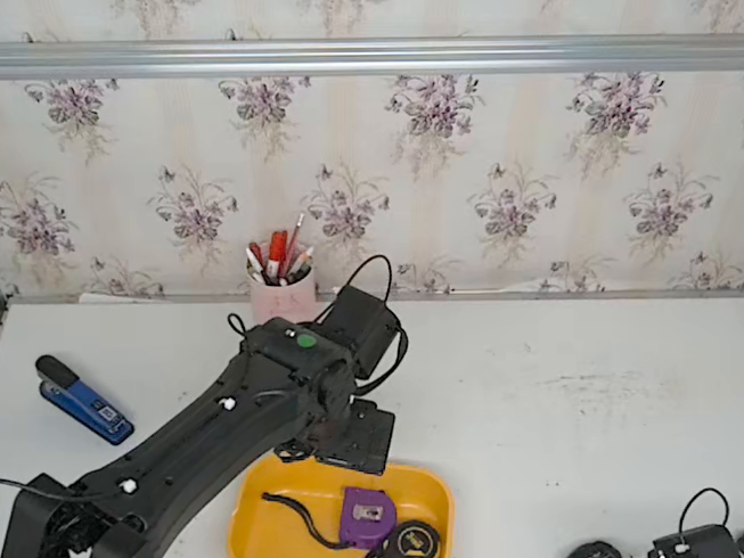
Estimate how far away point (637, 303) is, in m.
1.255
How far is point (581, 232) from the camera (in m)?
1.201
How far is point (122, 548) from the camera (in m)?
0.482
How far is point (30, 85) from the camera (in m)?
1.009
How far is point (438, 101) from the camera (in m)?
1.048
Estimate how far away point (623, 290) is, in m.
1.271
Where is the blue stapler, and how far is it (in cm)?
(66, 392), 108.0 cm
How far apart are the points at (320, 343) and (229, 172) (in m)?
0.548
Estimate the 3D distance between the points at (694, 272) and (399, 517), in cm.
63.2
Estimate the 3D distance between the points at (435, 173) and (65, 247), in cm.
53.9
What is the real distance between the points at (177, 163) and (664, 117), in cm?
63.5
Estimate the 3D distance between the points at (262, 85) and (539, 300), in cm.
52.0
